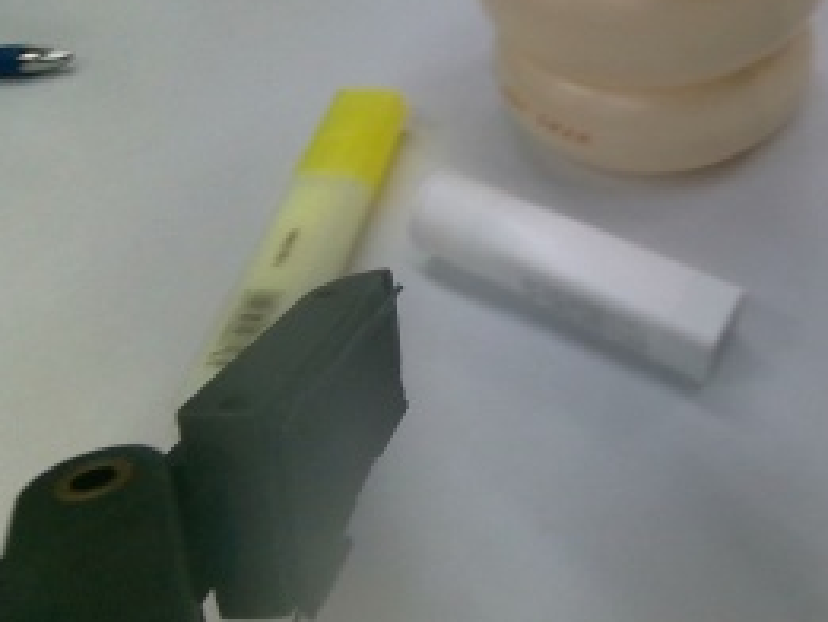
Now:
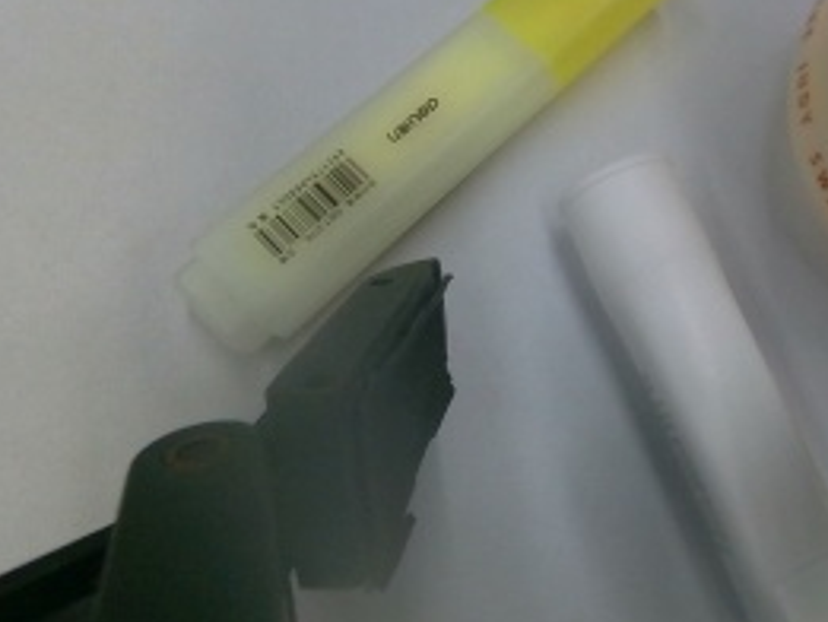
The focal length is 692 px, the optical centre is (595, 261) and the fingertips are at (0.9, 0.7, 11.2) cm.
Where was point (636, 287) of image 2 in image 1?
[480, 236]
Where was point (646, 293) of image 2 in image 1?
[493, 232]
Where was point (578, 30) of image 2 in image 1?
[362, 150]
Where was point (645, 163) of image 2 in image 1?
[443, 174]
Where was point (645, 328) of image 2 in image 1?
[507, 251]
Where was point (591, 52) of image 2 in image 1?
[378, 160]
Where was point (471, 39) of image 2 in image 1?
[298, 190]
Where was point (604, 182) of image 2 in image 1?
[424, 201]
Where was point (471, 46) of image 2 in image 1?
[300, 193]
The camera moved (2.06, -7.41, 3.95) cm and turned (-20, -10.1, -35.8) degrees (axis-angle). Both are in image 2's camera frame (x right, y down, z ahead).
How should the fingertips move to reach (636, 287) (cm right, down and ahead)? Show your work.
In image 1: (480, 236)
Lens distortion: small
Without the rotation = (480, 236) rotated by (20, 10.1, 35.8) degrees = (709, -33)
Disparity in y = -33 - 287 = -320 px
Pixels from centre = -33 - 261 = -294 px
Depth = (focal length · move down - pixels from centre · move ahead) / disparity = (692 · (-7.41) - (-294) · 3.95) / (-320) = (-5127.72 - (-1161.3)) / (-320) = -3966.42 / (-320) = 12.4 cm
Right of the camera = (x - centre x) · depth / focal length = (636 - 595) · 12.4 / 692 = 0.7 cm
Down from the camera = (y - centre y) · depth / focal length = (287 - 261) · 12.4 / 692 = 0.5 cm
Offset = (right, down, depth) - fingertips = (0.7, 0.5, 12.4) - (0.9, 0.7, 11.2) = (-0.2, -0.2, 1.2) cm
Between the fingers? maybe
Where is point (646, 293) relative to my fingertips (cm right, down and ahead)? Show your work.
In image 1: (493, 232)
Lens distortion: small
Without the rotation = (493, 232) rotated by (20, 10.1, 35.8) degrees = (723, -29)
Disparity in y = -29 - 293 = -322 px
Pixels from centre = -29 - 261 = -290 px
Depth = (focal length · move down - pixels from centre · move ahead) / disparity = (692 · (-7.41) - (-290) · 3.95) / (-322) = (-5127.72 - (-1145.5)) / (-322) = -3982.22 / (-322) = 12.4 cm
Right of the camera = (x - centre x) · depth / focal length = (646 - 595) · 12.4 / 692 = 0.9 cm
Down from the camera = (y - centre y) · depth / focal length = (293 - 261) · 12.4 / 692 = 0.6 cm
Offset = (right, down, depth) - fingertips = (0.9, 0.6, 12.4) - (0.9, 0.7, 11.2) = (0.0, -0.1, 1.2) cm
Between the fingers? maybe
